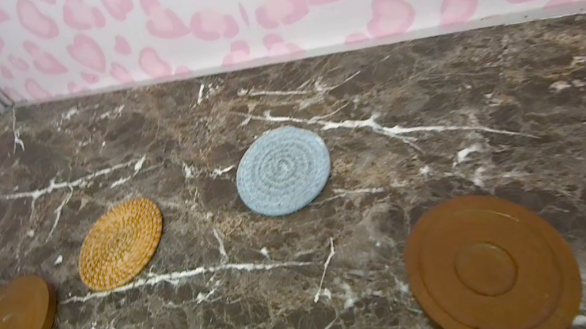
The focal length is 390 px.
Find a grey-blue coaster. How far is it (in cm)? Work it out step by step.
Pixel: (285, 163)
Opposite edges: (247, 206), (318, 136)
Span in the image = √((318 - 247)² + (206 - 136)²) = 100 px
Real span ≈ 10.4 cm
Depth = focal length × real span / span in the image = 390 × 10.4 / 100 = 40.6 cm
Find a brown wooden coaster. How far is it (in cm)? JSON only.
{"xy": [493, 268], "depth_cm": 28.0}
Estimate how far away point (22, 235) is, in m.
0.518
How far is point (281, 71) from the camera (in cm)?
52.7
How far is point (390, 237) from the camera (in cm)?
32.9
